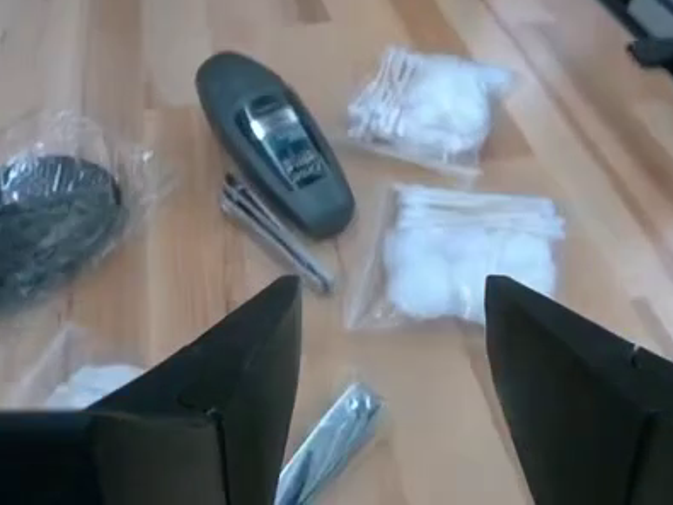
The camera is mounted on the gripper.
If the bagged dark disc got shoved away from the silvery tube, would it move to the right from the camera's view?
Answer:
No.
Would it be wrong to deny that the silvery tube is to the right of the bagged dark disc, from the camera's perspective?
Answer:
Yes.
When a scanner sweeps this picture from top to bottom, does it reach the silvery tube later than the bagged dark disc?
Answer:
Yes.
